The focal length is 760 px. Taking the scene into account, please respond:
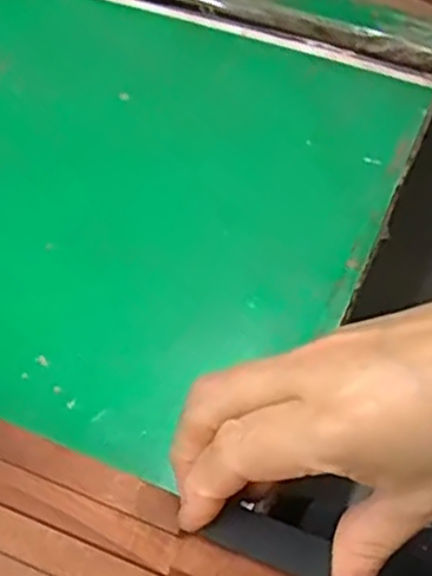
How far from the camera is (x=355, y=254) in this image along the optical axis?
43.2 centimetres

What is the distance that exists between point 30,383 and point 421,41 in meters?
0.363

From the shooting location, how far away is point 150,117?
49.1 cm

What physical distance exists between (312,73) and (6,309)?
27.4 centimetres

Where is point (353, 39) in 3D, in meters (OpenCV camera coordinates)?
(0.098, -0.177, 0.546)

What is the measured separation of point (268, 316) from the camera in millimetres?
407

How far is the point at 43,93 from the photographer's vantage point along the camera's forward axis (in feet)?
1.670

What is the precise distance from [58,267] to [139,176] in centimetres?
8.7

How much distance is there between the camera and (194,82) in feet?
1.672

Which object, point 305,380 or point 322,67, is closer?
point 305,380

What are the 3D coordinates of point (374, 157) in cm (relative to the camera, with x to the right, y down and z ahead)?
(10.0, -8.2, 48.3)

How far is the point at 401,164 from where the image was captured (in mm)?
479

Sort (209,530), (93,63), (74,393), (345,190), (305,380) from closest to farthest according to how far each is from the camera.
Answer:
(305,380), (209,530), (74,393), (345,190), (93,63)

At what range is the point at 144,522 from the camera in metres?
0.285

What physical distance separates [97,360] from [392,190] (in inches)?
8.18

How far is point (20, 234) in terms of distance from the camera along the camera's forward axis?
432 mm

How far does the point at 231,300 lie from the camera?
1.358 feet

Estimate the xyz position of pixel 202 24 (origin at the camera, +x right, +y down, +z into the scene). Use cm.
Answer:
(-1.0, -19.2, 55.6)

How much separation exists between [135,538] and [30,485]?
0.148 feet

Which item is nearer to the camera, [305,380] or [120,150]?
[305,380]

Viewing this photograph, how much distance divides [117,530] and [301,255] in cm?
20.6

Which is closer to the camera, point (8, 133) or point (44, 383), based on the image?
point (44, 383)

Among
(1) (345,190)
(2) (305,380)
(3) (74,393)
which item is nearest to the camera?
(2) (305,380)
